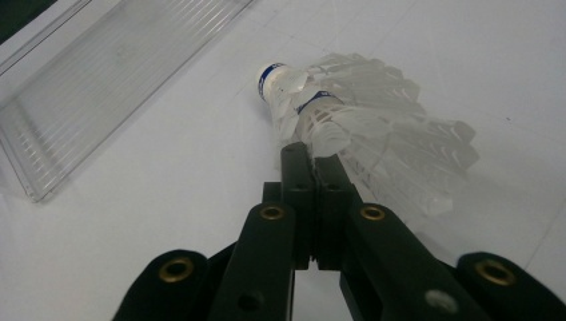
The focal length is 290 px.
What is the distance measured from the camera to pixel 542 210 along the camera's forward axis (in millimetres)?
125

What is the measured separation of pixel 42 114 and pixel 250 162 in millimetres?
213

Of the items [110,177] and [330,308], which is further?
[110,177]

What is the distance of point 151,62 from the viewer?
0.806ft

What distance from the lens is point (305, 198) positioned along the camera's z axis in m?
0.08

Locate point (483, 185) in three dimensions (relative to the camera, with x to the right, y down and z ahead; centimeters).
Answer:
(9.5, 1.2, 13.6)

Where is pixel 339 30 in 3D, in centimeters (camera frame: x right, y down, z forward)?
(4.1, -9.3, 20.7)

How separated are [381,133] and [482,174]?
0.187ft

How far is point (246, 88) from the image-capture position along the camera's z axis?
205 millimetres

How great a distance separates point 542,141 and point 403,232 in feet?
0.40

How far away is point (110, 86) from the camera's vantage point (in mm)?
246

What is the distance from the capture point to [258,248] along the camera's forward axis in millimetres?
61

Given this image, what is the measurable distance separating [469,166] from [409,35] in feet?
0.33

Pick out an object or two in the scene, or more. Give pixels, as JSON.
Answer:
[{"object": "shuttlecock", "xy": [347, 107]}]

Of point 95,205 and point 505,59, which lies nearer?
point 505,59

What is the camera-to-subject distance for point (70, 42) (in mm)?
301

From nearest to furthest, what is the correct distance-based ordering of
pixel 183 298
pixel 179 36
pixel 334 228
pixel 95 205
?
1. pixel 183 298
2. pixel 334 228
3. pixel 95 205
4. pixel 179 36

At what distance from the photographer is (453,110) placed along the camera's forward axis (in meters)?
0.16
